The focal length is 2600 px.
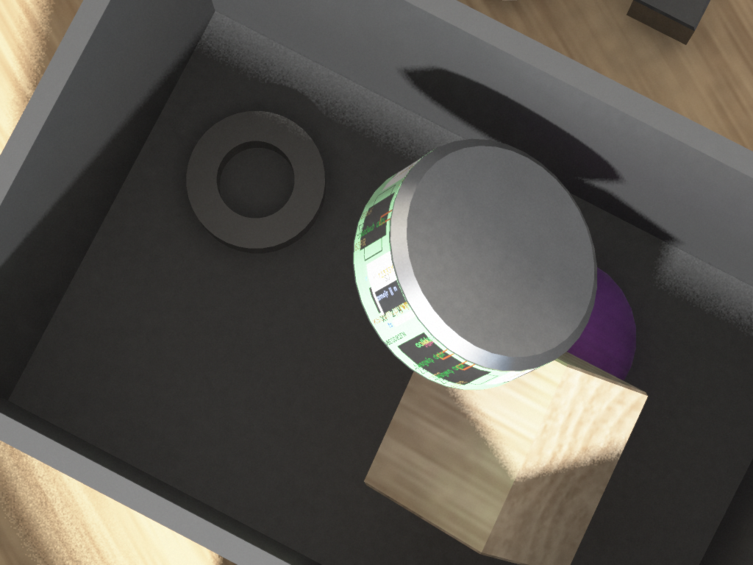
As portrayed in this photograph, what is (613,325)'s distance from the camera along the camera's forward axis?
1020 mm

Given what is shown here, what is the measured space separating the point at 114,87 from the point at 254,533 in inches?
7.19

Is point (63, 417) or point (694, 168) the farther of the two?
point (63, 417)

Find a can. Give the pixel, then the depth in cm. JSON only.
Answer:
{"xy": [475, 265], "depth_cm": 89.9}

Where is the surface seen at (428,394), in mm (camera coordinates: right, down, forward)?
(19, 42, 969)

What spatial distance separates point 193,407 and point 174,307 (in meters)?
0.042

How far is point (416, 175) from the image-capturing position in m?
0.900

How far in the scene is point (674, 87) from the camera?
109.0cm

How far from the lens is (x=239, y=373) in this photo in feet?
3.530

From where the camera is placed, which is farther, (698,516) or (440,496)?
(698,516)

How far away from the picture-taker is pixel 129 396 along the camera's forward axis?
107.5cm

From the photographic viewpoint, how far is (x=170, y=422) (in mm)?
1074

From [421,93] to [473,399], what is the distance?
142 millimetres

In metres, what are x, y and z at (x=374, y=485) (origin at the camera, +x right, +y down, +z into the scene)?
(-0.001, 0.076, 0.975)

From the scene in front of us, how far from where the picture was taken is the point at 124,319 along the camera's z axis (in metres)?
1.078

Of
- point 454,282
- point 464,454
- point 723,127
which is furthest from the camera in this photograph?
point 723,127

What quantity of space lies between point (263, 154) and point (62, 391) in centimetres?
12.9

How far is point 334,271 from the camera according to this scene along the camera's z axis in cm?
108.0
